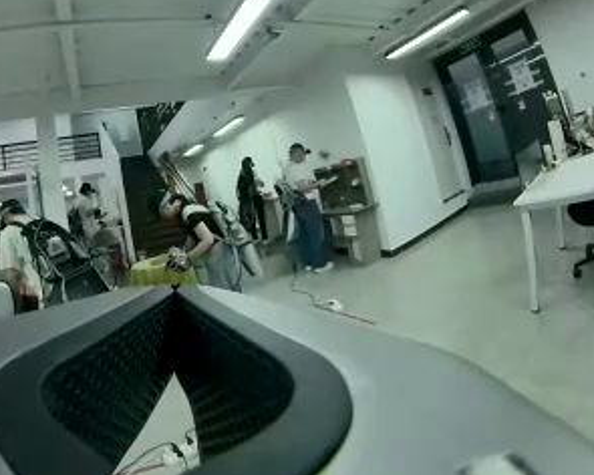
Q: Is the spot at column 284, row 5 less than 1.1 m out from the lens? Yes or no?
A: no
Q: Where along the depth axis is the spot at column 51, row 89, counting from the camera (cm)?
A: approx. 239 cm
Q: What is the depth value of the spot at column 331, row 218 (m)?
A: approx. 4.53 m
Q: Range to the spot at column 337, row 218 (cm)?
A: approx. 439 cm
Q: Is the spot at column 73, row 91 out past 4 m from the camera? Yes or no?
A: no
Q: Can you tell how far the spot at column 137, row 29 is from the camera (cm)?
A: approx. 197 cm
